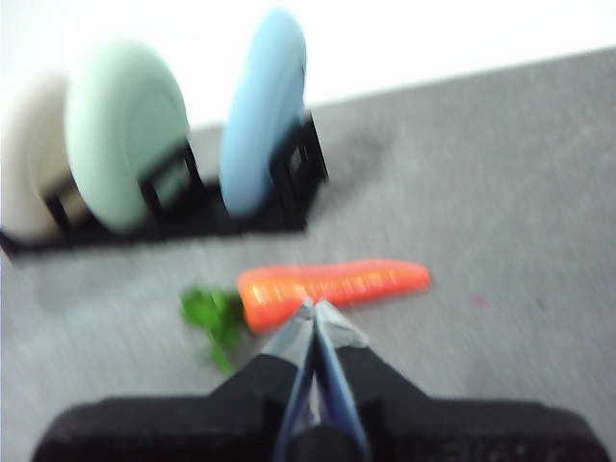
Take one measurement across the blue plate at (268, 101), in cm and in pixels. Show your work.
True span: about 18.5 cm
Edge pixels: (233, 216), (295, 21)
Apparent span = sqrt((295 - 233)^2 + (216 - 21)^2) = 205 px
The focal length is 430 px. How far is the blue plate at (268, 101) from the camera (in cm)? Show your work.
Distance = focal length * true span / apparent span = 430 * 18.5 / 205 = 38.8 cm
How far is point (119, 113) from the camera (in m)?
0.41
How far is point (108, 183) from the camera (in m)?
0.42
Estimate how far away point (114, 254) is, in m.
0.49
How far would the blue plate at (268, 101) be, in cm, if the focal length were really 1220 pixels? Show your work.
Distance = focal length * true span / apparent span = 1220 * 18.5 / 205 = 110.1 cm
